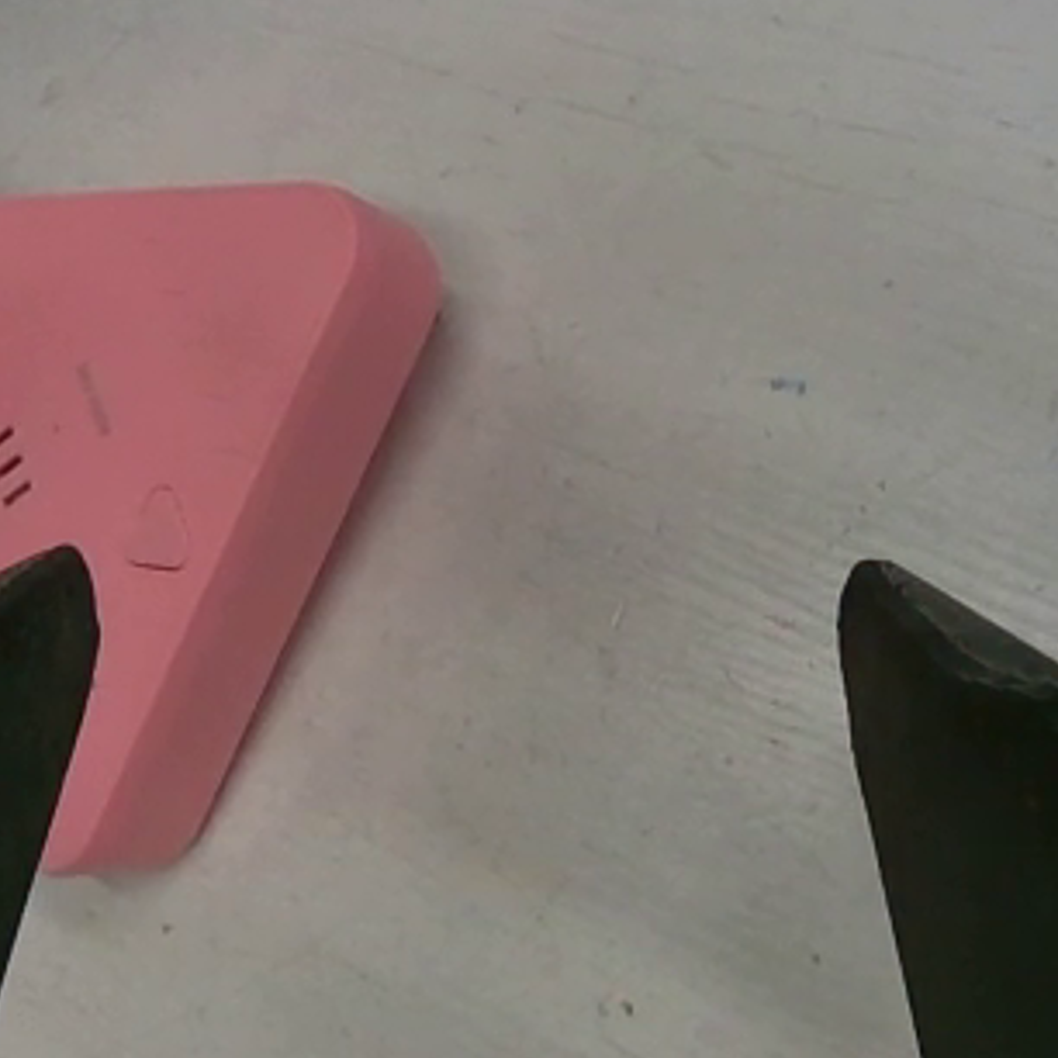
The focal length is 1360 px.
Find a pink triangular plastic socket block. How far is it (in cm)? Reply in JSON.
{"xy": [146, 378], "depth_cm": 25.0}
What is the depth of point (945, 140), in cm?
26.4
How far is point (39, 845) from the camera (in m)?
0.137
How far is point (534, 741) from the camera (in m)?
0.253
